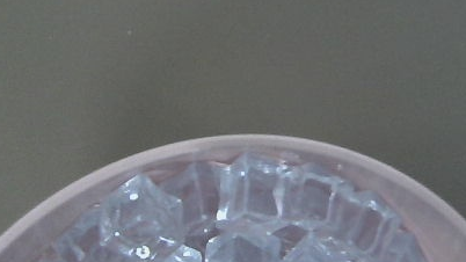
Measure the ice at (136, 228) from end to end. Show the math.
Actual size: about 2.5 cm
Endpoints: (121, 251), (162, 192)
Apparent size = sqrt((162 - 121)^2 + (251 - 192)^2) = 72 px
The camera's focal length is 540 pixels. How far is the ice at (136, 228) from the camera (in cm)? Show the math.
Depth = focal length * actual size / apparent size = 540 * 2.5 / 72 = 18.8 cm
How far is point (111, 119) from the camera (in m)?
0.247
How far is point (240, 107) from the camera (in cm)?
25.6
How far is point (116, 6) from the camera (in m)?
0.247
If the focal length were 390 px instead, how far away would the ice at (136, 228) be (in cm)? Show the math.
Depth = focal length * actual size / apparent size = 390 * 2.5 / 72 = 13.5 cm
